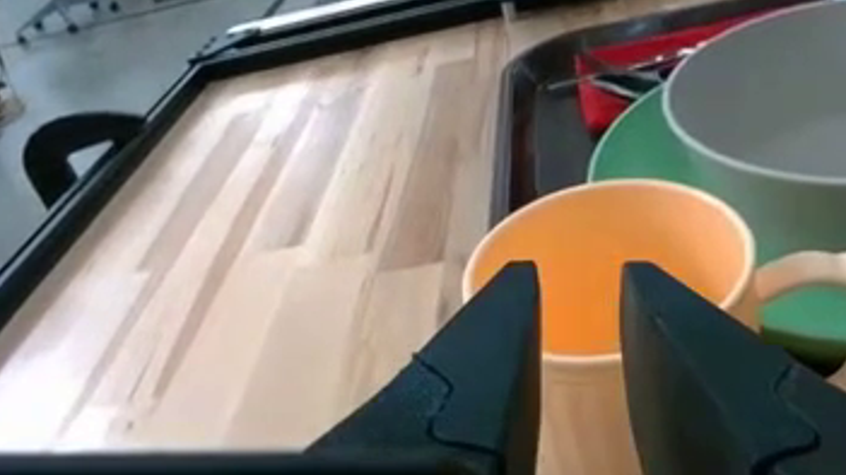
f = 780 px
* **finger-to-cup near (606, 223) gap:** 15 centimetres
